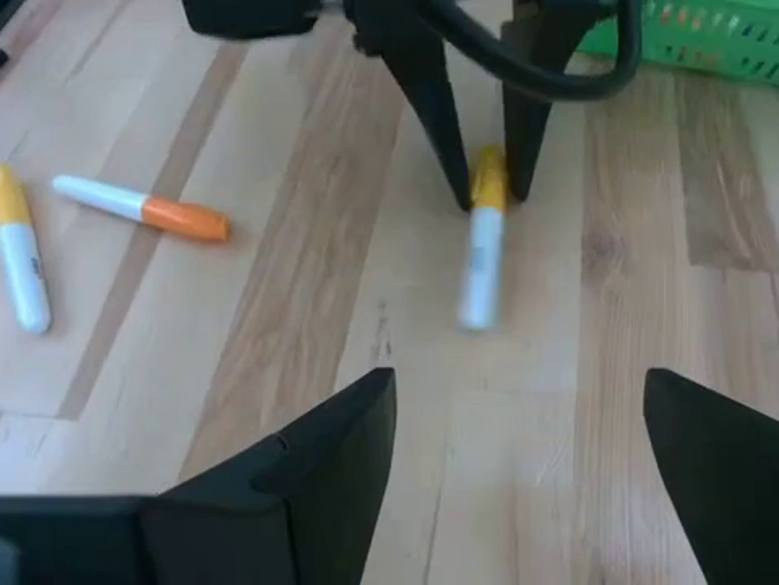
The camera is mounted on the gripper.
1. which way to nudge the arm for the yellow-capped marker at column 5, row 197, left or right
Left.
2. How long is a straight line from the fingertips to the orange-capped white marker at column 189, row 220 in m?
0.171 m.
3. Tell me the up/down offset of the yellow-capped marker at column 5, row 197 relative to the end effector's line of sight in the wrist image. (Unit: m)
Up 0.017 m.
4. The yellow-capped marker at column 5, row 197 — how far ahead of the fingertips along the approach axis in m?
0.124 m.
